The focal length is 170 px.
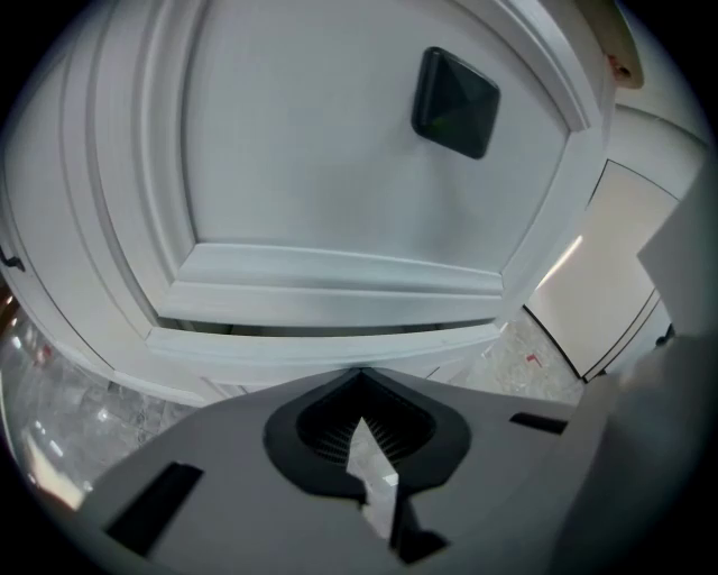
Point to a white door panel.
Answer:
(589,281)

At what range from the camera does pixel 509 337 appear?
0.826m

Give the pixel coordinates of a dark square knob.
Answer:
(456, 103)
